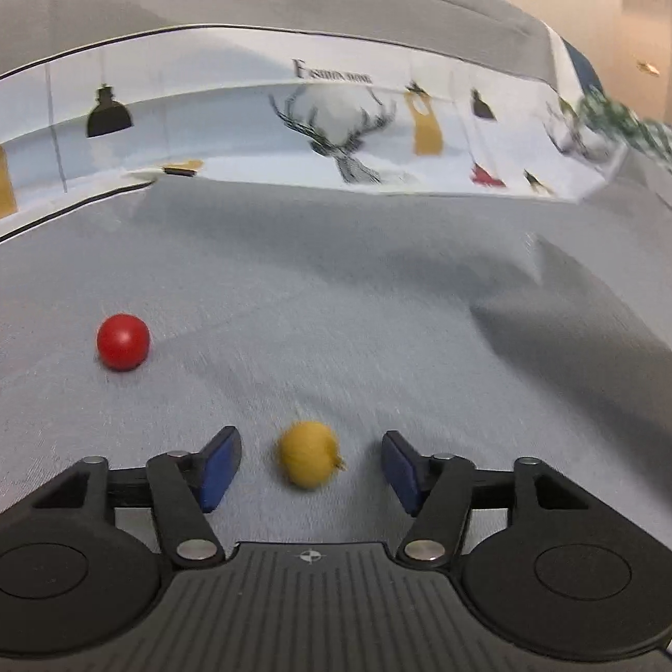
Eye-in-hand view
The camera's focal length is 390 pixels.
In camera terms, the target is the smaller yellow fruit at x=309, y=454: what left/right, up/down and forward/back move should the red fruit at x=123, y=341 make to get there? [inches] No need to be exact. 4 in to the right / 2 in down / 2 in back
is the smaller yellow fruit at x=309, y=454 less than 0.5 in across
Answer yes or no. no
